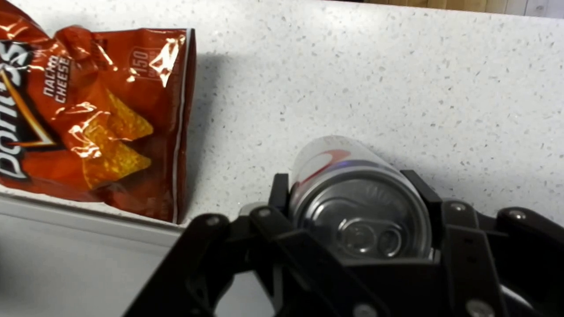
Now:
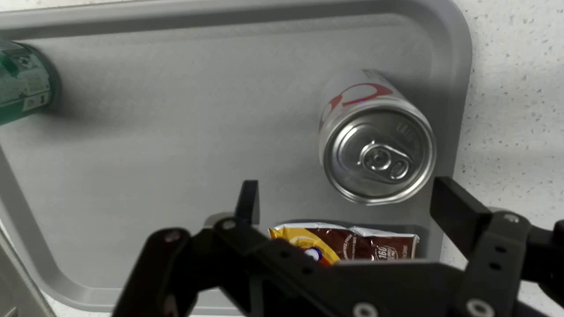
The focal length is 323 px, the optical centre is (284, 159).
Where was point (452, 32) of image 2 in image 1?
hidden
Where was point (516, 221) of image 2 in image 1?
on the gripper
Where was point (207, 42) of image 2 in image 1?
[142, 254]
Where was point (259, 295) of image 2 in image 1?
on the gripper
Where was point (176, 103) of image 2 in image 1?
[94, 299]
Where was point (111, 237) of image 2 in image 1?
out of view
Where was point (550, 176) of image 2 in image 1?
out of view
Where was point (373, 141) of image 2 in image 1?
moved
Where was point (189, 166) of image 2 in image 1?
out of view
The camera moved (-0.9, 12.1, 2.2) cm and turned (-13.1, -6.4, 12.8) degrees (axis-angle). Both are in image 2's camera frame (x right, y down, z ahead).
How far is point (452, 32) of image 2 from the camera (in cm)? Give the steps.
Match in image 1: hidden, so can't triangulate
Depth ≈ 22.6 cm
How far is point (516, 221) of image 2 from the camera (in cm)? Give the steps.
Match in image 1: it moves with the camera, so can't triangulate
Depth ≈ 11.6 cm
